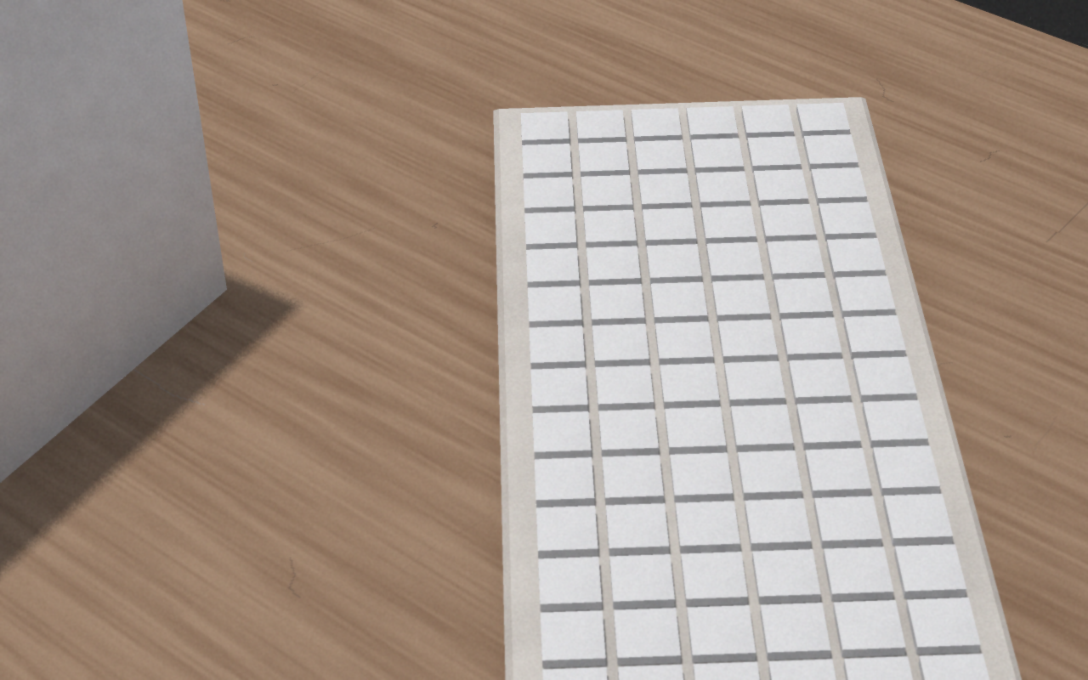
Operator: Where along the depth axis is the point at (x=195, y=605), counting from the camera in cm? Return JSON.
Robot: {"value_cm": 55.3}
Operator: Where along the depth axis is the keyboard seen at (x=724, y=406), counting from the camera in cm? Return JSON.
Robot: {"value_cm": 58.9}
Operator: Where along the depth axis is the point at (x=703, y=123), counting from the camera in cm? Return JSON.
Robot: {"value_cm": 69.3}
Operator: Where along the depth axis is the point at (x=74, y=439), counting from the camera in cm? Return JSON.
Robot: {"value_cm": 60.4}
